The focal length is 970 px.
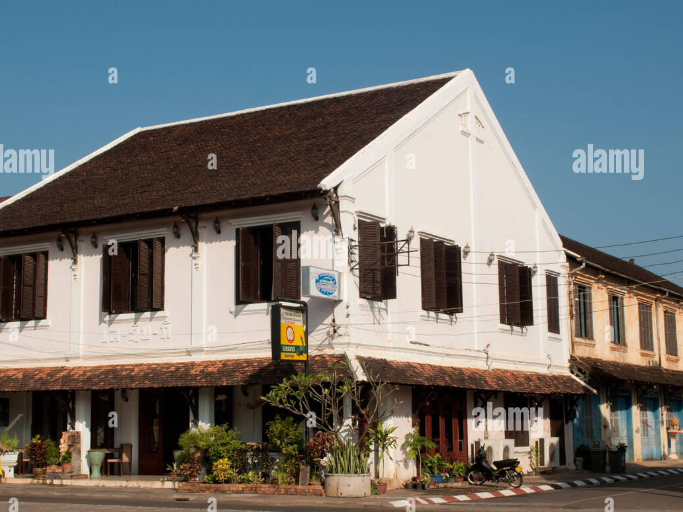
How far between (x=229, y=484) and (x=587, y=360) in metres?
15.6

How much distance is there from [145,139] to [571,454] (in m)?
17.0

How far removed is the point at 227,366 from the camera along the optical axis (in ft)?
74.3

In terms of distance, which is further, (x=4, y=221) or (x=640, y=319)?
(x=640, y=319)

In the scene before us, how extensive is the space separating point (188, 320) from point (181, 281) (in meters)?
1.01

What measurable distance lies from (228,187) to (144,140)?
8.14 metres

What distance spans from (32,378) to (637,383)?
826 inches

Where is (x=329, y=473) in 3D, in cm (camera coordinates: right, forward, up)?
(-24, 1993, -449)

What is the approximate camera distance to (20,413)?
27.2 metres

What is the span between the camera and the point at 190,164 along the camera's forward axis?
26815 millimetres

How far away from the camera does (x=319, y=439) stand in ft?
67.8

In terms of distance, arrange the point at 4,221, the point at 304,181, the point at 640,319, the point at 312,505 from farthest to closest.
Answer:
the point at 640,319 > the point at 4,221 > the point at 304,181 > the point at 312,505

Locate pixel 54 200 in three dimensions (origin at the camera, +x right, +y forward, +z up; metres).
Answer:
(-8.26, 27.86, 1.61)

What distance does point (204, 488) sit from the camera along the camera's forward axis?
70.3 feet

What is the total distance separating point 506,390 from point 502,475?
3.20 metres

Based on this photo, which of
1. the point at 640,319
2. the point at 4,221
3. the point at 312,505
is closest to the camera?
the point at 312,505

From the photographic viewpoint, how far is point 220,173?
25.2 metres

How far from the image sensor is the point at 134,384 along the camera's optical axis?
2332cm

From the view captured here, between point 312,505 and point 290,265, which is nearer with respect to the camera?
point 312,505

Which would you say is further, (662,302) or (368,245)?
(662,302)

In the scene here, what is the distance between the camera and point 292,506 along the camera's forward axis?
18464 mm

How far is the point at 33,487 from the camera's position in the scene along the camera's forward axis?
76.7ft

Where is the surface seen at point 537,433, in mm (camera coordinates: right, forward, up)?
(5915, 29429, -5359)
